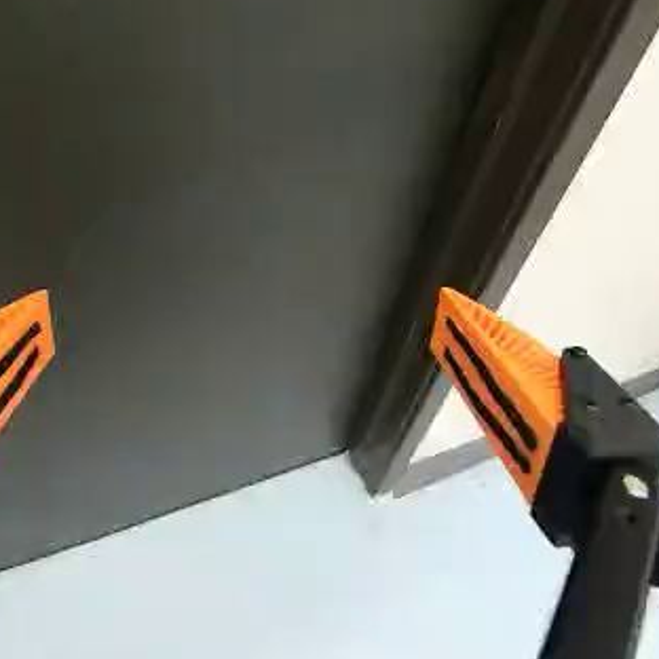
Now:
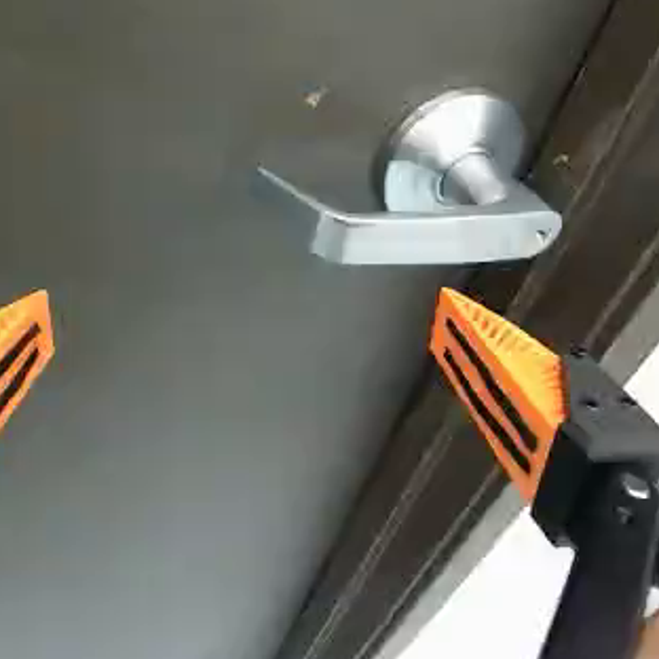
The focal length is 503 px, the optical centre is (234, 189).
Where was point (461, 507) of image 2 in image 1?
[536, 154]
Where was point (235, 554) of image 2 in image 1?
[331, 265]
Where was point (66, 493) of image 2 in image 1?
[188, 186]
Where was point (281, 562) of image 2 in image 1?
[370, 277]
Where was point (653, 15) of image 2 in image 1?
out of view
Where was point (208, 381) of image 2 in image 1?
[301, 50]
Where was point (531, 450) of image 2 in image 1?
on the gripper
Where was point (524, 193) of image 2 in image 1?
out of view
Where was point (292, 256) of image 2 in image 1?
out of view
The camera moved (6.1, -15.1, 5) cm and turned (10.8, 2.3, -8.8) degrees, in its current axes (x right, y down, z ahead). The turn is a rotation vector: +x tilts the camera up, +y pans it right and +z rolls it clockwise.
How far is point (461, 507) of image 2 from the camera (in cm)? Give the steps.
In image 1: (536, 154)
Lens distortion: small
Corrected for the turn = (536, 154) rotated by (-10.8, -2.3, 8.8) degrees = (507, 293)
Disparity in y = 293 − 507 = -214 px
Pixels from centre = 293 − 189 = 104 px
Depth = (focal length × move down − pixels from centre × move ahead) / disparity = (503 × (-15.1) − 104 × 5) / (-214) = (-7595.3 − 520) / (-214) = -8115.3 / (-214) = 37.9 cm
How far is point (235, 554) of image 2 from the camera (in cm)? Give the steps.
In image 1: (331, 265)
Lens distortion: small
Corrected for the turn = (331, 265) rotated by (-10.8, -2.3, 8.8) degrees = (294, 378)
Disparity in y = 378 − 554 = -176 px
Pixels from centre = 378 − 189 = 189 px
Depth = (focal length × move down − pixels from centre × move ahead) / disparity = (503 × (-15.1) − 189 × 5) / (-176) = (-7595.3 − 945) / (-176) = -8540.3 / (-176) = 48.5 cm
